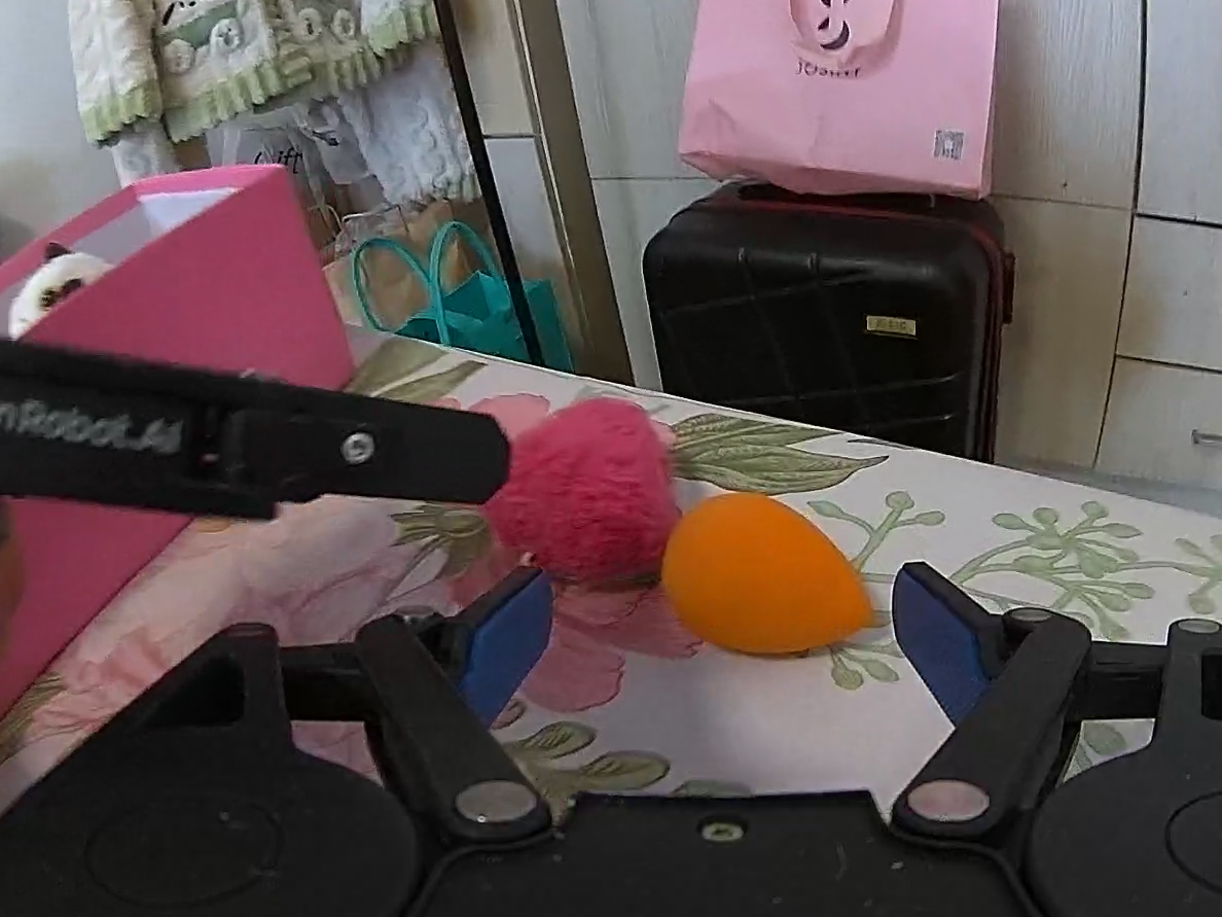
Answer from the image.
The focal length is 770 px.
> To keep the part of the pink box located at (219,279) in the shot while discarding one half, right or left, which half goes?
right
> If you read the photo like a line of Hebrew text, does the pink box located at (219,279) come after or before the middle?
after
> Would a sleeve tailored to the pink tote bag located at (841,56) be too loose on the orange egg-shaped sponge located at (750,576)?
yes
